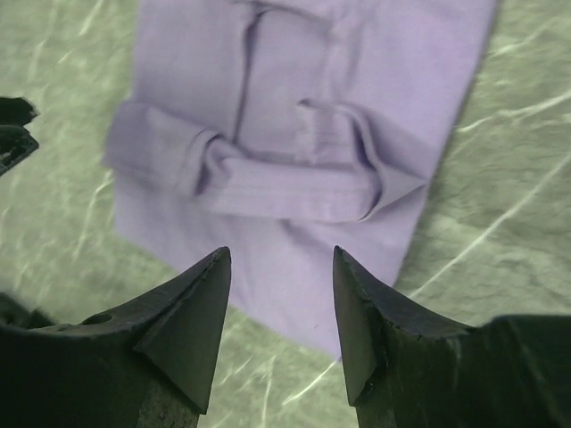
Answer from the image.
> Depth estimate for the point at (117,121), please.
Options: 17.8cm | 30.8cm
30.8cm
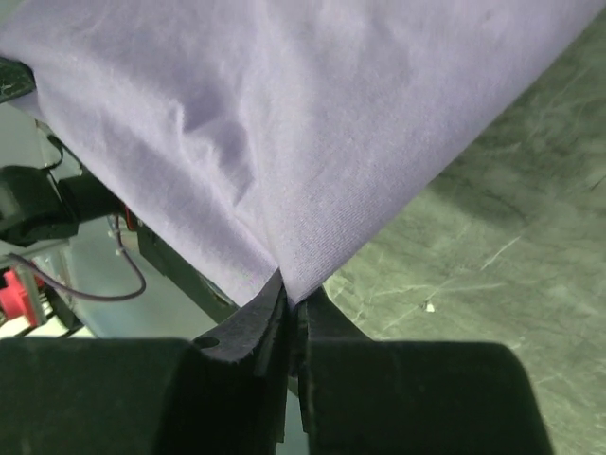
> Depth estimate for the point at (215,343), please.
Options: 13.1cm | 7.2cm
7.2cm
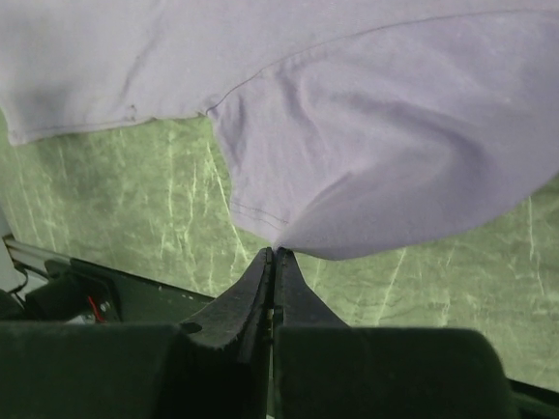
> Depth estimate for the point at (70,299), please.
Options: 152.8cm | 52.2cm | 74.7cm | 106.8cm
52.2cm
